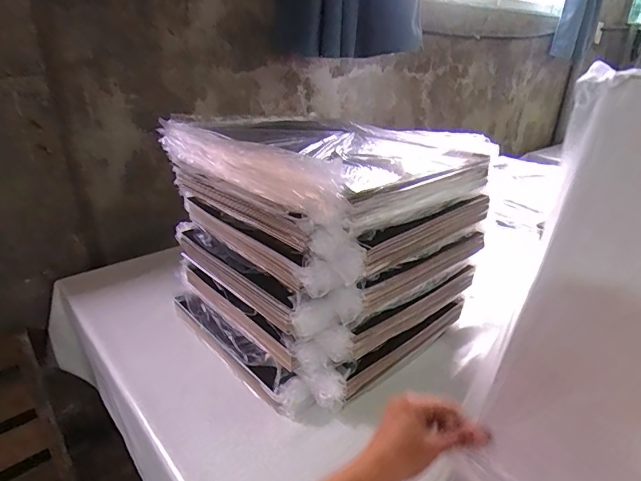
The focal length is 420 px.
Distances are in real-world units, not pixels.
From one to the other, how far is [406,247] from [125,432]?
0.67m

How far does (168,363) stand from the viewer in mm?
895

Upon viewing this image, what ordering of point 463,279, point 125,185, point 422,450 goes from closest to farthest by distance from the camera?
point 422,450 < point 463,279 < point 125,185

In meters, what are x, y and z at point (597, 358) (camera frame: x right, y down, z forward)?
(0.202, 0.086, 0.307)

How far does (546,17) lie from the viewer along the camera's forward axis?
2.23 meters

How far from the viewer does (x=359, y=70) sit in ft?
5.13

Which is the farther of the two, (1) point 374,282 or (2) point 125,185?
(2) point 125,185

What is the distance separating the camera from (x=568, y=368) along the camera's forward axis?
325 mm

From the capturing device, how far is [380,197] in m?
0.58

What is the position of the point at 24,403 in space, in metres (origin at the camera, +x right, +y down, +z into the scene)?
(-0.737, 0.406, 1.046)

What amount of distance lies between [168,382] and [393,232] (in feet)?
1.87

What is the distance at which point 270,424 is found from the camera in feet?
2.28

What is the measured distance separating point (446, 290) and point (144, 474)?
665mm

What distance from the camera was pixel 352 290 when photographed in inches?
25.55

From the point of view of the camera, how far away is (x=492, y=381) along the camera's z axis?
38.7 cm

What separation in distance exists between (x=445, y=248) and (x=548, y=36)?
2.00 meters

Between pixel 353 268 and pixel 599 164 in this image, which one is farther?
pixel 353 268

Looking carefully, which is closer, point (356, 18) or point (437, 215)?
point (437, 215)

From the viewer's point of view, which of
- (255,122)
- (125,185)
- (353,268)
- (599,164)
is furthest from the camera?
(125,185)

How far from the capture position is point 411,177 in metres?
0.63

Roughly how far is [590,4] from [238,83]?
1949 millimetres

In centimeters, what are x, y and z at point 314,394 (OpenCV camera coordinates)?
(-1.0, 25.8, 70.6)

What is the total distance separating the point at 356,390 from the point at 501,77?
2034 mm
